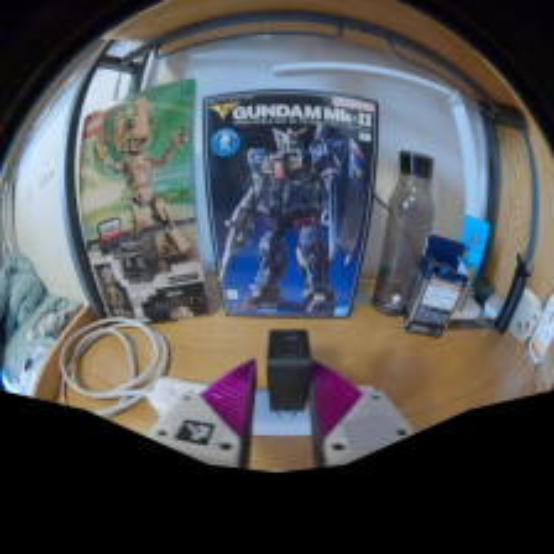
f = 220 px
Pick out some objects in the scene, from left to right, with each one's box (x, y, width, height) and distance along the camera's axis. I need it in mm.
white cable: [59, 317, 109, 101]; 160 mm
Gundam model box: [79, 79, 129, 243]; 224 mm
white power strip: [148, 378, 164, 57]; 172 mm
Gundam model box: [205, 92, 173, 225]; 212 mm
clear water bottle: [371, 151, 64, 166]; 237 mm
small dark blue box: [406, 235, 61, 104]; 228 mm

